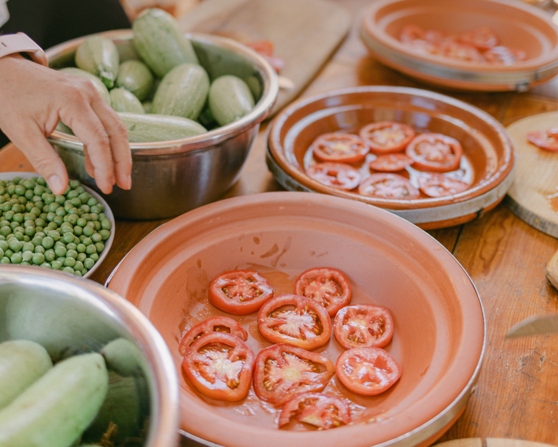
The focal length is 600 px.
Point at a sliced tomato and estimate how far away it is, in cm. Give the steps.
Pixel: (289, 373)
Edge pixels: (254, 377), (334, 366)
Size in the image = sqrt((334 - 254)^2 + (377 - 366)^2) = 81 px
Real size ≈ 7.4 cm
Distance = focal length * real size / size in the image = 600 * 7.4 / 81 = 54.8 cm
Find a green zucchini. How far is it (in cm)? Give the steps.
Pixel: (158, 127)
Edge pixels: (124, 123), (206, 130)
Size in the image = sqrt((206 - 124)^2 + (130 - 123)^2) = 82 px
Real size ≈ 8.7 cm
Distance = focal length * real size / size in the image = 600 * 8.7 / 82 = 63.7 cm
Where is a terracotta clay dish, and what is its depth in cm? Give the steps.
Pixel: (414, 114)
Edge pixels: (270, 126), (512, 168)
Size in the image = sqrt((512 - 270)^2 + (168 - 126)^2) = 246 px
Real size ≈ 32.9 cm
Distance = focal length * real size / size in the image = 600 * 32.9 / 246 = 80.2 cm
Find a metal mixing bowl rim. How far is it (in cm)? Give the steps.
Pixel: (192, 140)
Edge pixels: (48, 137), (276, 95)
Size in the image = sqrt((276 - 48)^2 + (137 - 95)^2) = 232 px
Real size ≈ 24.8 cm
Distance = focal length * real size / size in the image = 600 * 24.8 / 232 = 64.1 cm
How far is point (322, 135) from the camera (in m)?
0.850
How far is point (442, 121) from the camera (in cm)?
85.4
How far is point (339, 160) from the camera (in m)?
0.800
